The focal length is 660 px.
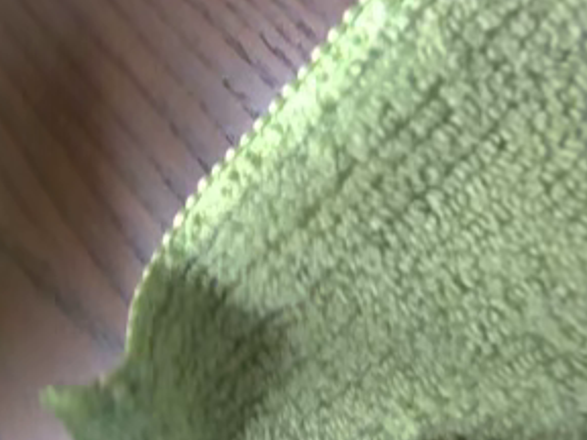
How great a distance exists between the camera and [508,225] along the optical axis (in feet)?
0.278

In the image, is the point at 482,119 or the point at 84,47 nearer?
the point at 482,119

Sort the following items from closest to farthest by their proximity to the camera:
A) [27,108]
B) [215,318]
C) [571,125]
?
[571,125]
[215,318]
[27,108]

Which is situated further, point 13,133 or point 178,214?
point 13,133

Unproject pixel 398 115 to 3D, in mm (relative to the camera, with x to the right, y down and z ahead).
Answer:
(12, -13, 87)

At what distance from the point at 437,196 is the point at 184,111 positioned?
0.144 ft

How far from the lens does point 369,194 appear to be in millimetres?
91

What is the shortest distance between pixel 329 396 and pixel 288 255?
2.2 centimetres

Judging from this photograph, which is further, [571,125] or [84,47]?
[84,47]

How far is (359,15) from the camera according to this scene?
8.8 centimetres

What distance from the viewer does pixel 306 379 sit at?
10.2 centimetres

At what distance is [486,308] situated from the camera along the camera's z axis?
0.288 ft

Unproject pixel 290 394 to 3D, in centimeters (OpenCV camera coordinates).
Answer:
(-0.1, 2.7, 10.3)

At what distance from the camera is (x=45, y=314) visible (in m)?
0.138

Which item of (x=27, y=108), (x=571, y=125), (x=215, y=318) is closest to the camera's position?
(x=571, y=125)

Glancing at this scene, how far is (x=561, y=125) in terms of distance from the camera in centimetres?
8.0

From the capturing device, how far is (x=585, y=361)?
85 mm

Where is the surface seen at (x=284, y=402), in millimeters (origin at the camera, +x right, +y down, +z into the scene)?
(-2, 28, 104)

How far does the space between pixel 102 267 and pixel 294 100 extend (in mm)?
55

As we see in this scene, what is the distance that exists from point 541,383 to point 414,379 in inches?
0.60

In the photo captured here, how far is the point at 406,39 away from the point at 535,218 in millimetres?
26

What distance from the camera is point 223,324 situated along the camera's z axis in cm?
10.5
